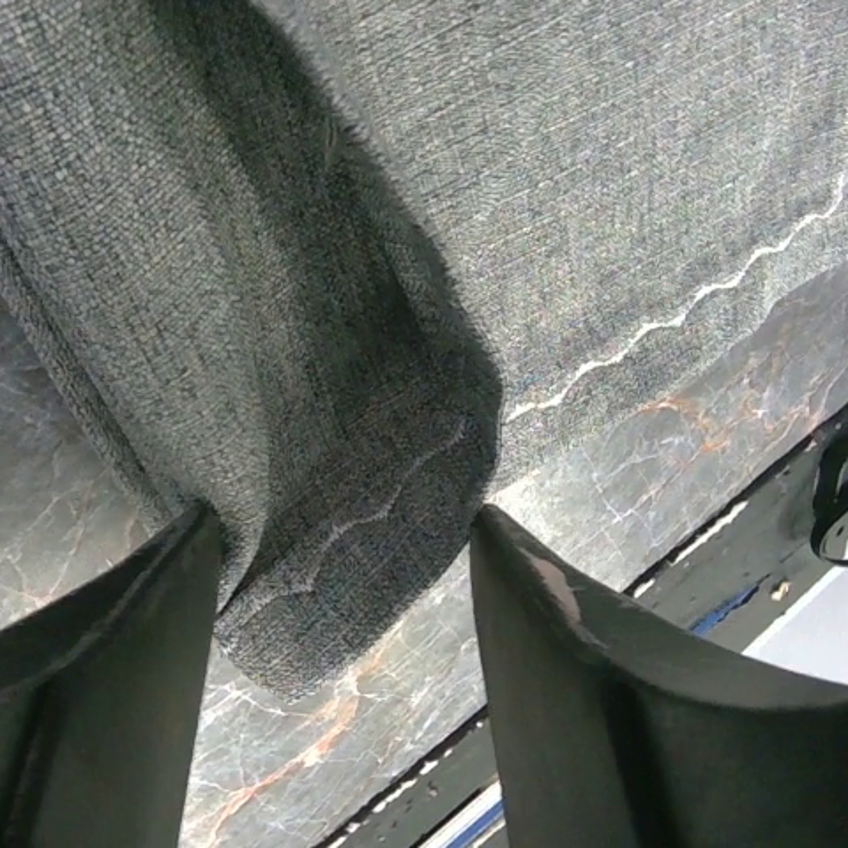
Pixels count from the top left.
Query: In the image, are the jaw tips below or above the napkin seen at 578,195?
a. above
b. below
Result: b
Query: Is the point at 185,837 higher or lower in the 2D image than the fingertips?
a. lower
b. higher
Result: a
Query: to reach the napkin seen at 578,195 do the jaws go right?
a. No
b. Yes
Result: b
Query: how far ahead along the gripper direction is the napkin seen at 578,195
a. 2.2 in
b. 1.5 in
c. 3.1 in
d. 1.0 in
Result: c
